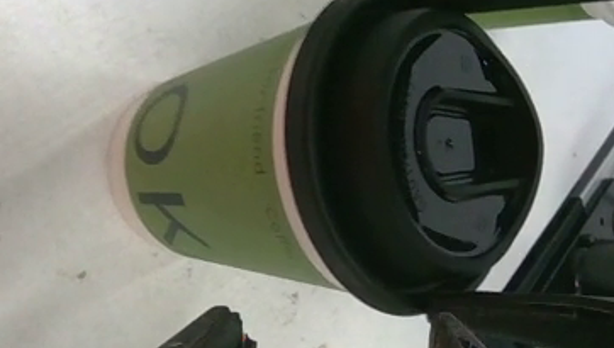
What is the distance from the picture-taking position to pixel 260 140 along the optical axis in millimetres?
186

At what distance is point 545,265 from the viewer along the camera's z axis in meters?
0.492

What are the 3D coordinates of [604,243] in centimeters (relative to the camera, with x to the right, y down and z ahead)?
(21.0, 4.9, 50.1)

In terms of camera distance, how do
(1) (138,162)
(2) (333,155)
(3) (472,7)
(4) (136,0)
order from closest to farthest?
1. (2) (333,155)
2. (3) (472,7)
3. (1) (138,162)
4. (4) (136,0)

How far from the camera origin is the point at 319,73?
0.175 m

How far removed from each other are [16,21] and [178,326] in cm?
11.8

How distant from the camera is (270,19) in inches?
12.60

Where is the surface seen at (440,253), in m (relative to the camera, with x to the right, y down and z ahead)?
(0.033, 0.020, 0.177)

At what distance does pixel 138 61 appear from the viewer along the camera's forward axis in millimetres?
271

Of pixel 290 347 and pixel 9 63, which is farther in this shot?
pixel 290 347

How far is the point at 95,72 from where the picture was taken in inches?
10.18

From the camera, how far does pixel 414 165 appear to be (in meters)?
0.176

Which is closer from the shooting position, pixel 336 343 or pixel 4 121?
pixel 4 121

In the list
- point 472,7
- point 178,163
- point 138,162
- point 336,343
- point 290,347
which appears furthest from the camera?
point 336,343

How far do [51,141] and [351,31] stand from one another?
116 millimetres

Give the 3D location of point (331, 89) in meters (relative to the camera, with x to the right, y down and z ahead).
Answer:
(0.006, -0.020, 0.177)

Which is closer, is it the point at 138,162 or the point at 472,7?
the point at 472,7

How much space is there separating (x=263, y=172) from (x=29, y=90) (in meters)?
0.099

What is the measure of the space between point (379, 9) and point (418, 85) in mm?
23

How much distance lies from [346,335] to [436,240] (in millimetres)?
174

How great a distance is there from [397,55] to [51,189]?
0.129m

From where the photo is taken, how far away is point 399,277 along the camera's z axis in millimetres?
180

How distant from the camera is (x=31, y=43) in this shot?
0.798 feet
